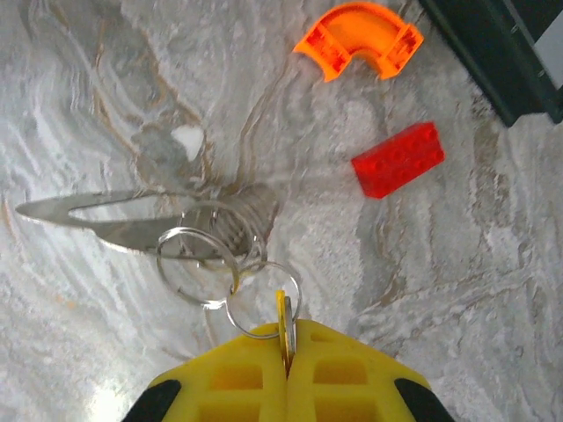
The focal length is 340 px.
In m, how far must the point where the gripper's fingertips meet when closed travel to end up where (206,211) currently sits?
0.14

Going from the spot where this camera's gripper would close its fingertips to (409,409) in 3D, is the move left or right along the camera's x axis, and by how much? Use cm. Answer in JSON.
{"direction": "right", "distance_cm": 1.9}

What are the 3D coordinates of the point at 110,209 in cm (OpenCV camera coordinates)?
(-10.6, -0.1, 21.0)

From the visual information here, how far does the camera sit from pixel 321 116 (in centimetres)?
24.1

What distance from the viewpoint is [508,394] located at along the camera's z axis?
0.35 metres

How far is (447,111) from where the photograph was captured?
0.890ft

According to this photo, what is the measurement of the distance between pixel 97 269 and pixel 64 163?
0.07 metres

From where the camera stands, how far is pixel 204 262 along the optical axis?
0.23 metres

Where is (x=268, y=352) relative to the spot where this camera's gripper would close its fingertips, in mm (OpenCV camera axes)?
(-4, -4, -18)

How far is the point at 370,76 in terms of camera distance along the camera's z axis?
24.7 cm

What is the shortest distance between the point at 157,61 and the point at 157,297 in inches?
5.89

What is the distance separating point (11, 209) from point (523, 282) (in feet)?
1.37

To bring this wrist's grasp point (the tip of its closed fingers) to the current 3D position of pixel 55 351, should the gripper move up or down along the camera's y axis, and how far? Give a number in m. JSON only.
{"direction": "down", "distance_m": 0.053}

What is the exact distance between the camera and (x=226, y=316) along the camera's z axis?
24.5 centimetres

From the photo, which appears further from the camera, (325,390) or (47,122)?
(47,122)

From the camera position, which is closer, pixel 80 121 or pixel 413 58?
pixel 80 121

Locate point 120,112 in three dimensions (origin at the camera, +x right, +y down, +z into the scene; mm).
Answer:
(-96, -59, 203)

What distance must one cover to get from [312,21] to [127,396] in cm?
28.3

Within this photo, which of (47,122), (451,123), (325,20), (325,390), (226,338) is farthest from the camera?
(451,123)

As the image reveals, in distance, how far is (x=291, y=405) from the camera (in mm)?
56

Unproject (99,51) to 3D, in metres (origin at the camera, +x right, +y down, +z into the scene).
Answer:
(-0.105, -0.092, 0.195)

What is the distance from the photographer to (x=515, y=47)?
234 millimetres

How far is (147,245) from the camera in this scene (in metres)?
0.21

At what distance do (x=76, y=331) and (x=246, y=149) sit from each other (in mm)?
159

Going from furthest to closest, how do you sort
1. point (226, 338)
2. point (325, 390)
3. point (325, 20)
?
point (226, 338) → point (325, 20) → point (325, 390)

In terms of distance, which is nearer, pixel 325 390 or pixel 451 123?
pixel 325 390

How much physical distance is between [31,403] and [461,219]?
13.45 inches
